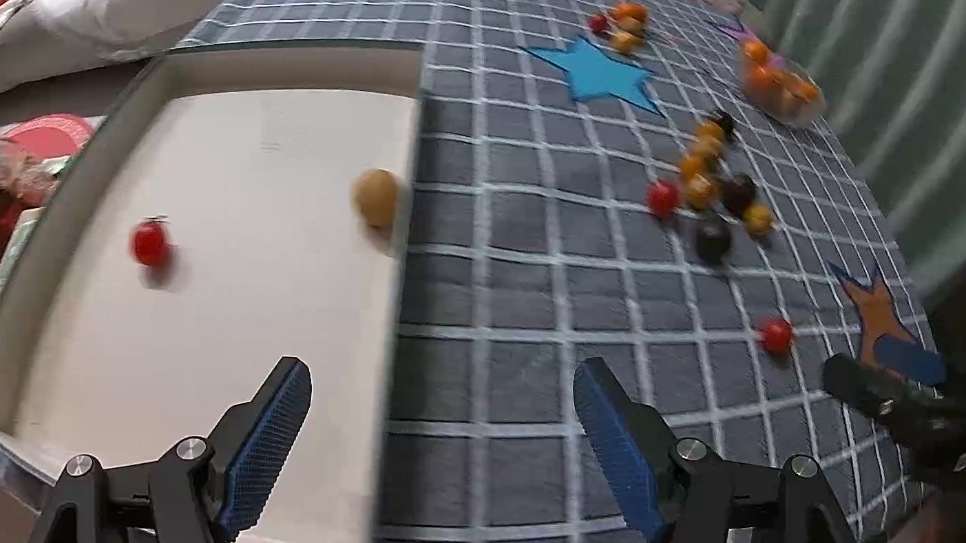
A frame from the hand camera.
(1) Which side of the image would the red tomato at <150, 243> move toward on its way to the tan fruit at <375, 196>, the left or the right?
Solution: Right.
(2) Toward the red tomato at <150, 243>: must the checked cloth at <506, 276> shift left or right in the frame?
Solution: Left.
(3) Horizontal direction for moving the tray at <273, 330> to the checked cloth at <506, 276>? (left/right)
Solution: Right.
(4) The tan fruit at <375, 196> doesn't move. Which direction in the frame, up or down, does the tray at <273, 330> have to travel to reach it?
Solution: Up.
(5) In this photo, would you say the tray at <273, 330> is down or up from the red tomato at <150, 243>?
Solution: Down.
